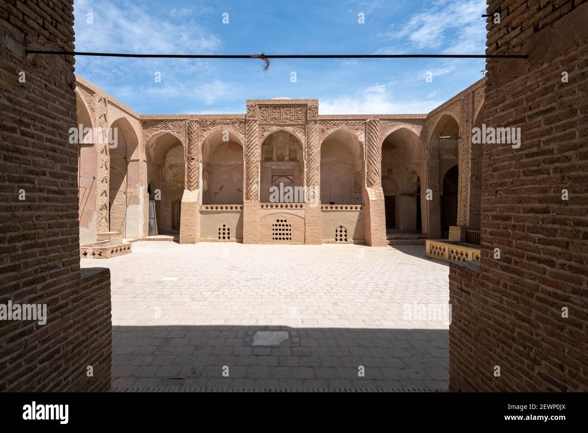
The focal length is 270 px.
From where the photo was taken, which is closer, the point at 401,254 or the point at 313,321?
the point at 313,321

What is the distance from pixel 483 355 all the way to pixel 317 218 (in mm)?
12834

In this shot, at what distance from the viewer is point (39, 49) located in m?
2.25

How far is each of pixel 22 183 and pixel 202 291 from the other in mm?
4761

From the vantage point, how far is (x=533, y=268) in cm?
212

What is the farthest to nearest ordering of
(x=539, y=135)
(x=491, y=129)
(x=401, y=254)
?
(x=401, y=254) > (x=491, y=129) > (x=539, y=135)

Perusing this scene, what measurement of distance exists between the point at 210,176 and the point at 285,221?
7.49 meters

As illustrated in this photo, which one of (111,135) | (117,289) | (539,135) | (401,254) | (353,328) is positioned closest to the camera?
(539,135)

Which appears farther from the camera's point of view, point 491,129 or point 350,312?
point 350,312

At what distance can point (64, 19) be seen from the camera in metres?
2.53

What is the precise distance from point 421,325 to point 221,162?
17.4 metres

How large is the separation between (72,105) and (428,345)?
17.1 feet

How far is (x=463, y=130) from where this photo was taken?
12508 millimetres

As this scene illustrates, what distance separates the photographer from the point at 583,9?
185 centimetres

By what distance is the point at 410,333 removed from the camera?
4.34 meters

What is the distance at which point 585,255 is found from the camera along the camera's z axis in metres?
1.76

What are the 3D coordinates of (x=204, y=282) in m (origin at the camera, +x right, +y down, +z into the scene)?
(-2.37, 1.74, 7.21)

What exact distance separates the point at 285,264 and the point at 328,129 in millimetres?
9655

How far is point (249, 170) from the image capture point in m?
15.6

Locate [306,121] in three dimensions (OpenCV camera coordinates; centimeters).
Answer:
(75, -547, 1580)

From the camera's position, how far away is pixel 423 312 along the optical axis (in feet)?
17.2

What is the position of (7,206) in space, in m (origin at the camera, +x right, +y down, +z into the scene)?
(-2.07, -0.07, 1.98)
